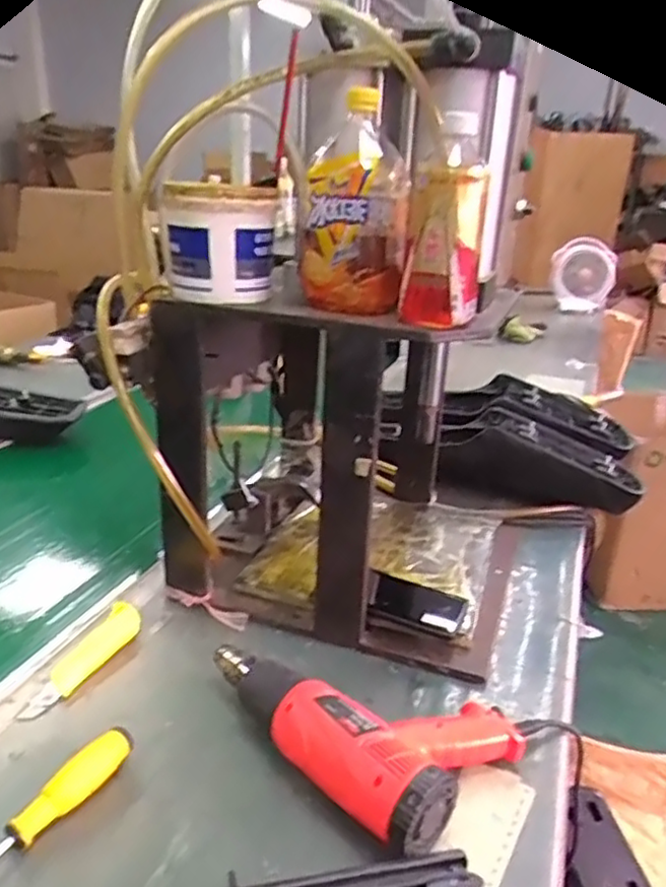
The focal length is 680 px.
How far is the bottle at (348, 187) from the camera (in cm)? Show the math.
Edge pixels: (366, 86), (348, 313)
Actual size ≈ 22.6 cm
Size in pixels = √((366 - 348)² + (313 - 86)²) = 228 px
Depth = focal length × actual size / size in pixels = 680 × 22.6 / 228 = 67.4 cm
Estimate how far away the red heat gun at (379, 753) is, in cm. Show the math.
Edge pixels: (220, 646), (433, 848)
Actual size ≈ 28.6 cm
Size in pixels = √((433 - 220)² + (848 - 646)²) = 294 px
Depth = focal length × actual size / size in pixels = 680 × 28.6 / 294 = 66.1 cm
